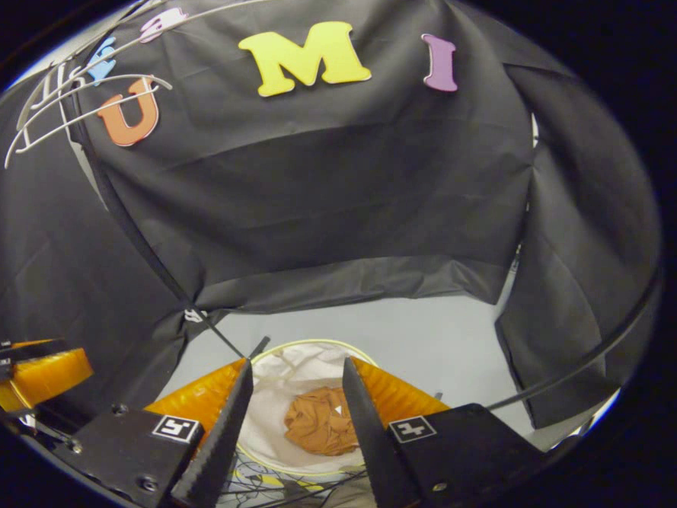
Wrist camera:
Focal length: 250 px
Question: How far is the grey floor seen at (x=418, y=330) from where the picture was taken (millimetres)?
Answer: about 1114 millimetres

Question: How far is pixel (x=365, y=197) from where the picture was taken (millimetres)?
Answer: about 851 millimetres

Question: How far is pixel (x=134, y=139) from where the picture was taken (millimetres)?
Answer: about 512 millimetres

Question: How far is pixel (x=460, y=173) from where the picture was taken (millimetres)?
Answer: about 788 millimetres

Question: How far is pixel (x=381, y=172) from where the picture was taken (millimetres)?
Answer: about 779 millimetres

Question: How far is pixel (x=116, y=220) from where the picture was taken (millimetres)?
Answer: about 565 millimetres

